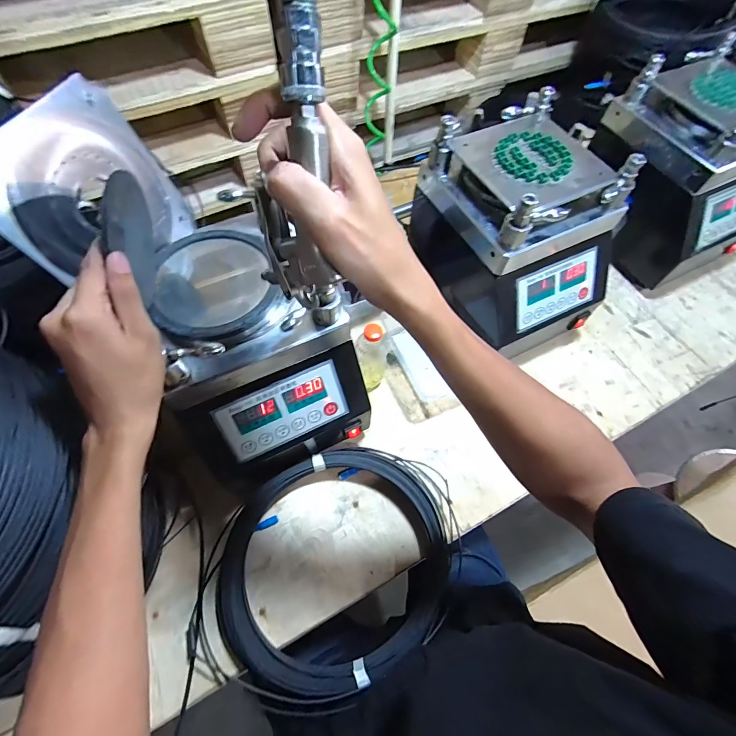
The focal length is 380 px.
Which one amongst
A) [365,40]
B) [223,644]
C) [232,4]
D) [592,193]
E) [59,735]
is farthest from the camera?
[365,40]

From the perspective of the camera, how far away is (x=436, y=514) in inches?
21.16

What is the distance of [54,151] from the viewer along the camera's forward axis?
343mm

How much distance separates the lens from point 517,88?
103.3cm

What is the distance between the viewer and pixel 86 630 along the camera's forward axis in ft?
0.83

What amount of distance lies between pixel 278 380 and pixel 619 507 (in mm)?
350

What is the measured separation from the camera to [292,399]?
0.47 meters

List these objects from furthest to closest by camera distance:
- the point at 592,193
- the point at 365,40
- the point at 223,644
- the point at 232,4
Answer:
the point at 365,40 > the point at 232,4 > the point at 592,193 > the point at 223,644

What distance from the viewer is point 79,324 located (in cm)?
27.2

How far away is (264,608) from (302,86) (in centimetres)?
56.3

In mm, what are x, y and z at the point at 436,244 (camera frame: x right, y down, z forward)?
(124, -223, 688)

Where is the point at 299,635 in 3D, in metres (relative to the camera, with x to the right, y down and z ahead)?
(-0.088, 0.346, 0.492)

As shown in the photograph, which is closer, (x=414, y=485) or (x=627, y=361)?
(x=414, y=485)

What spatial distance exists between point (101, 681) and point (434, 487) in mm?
416

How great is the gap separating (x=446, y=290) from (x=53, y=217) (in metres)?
0.55

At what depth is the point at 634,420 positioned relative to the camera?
25.25 inches

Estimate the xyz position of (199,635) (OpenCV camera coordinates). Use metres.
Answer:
(-0.213, 0.337, 0.479)

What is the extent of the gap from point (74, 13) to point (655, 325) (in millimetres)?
1102

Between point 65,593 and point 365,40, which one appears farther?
point 365,40

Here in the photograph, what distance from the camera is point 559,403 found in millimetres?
311

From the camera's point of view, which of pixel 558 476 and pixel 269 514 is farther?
pixel 269 514

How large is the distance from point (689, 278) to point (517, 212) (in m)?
0.58

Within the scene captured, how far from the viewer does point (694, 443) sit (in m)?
1.48
